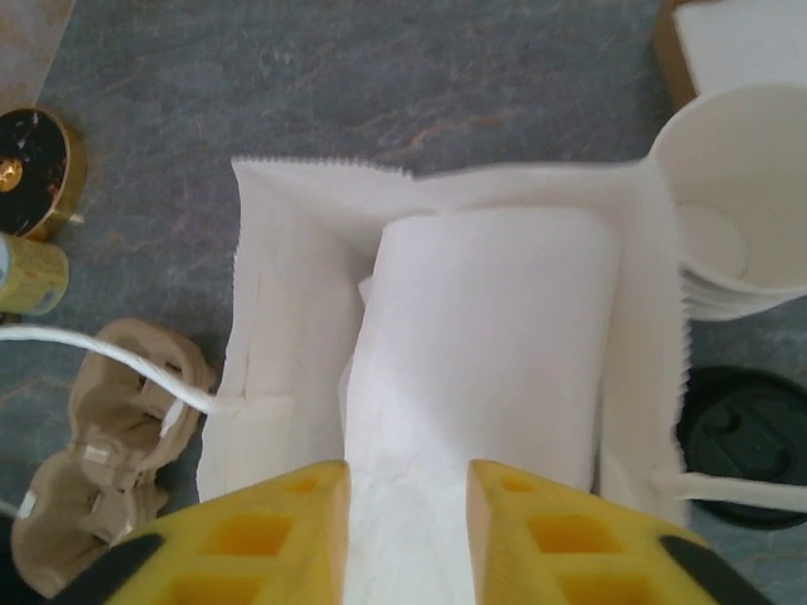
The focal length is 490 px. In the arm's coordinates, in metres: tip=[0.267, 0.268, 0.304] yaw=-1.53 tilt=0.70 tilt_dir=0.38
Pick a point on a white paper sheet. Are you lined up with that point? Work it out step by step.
White paper sheet: pixel (481, 347)
Going straight down, the gripper lands at: (453, 456)
Gap right in the image ~ 0.008 m
Gap up in the image ~ 0.030 m
Image right, in the arm's axes = (cos(yaw), sin(yaw)) = (cos(-1.53), sin(-1.53)) = (0.041, -0.999)
Image up, in the arm's axes = (-sin(yaw), cos(yaw)) = (0.999, 0.041)
Move = gap right * image right + gap up * image up = 0.008 * (0.041, -0.999) + 0.030 * (0.999, 0.041) = (0.030, -0.007) m
Goal = tip + move = (0.267, 0.268) + (0.030, -0.007) = (0.297, 0.261) m
Distance to move = sqrt(0.030**2 + (-0.007)**2) = 0.031 m
Lined up (within 0.02 m)? 0.031 >= 0.02, so no
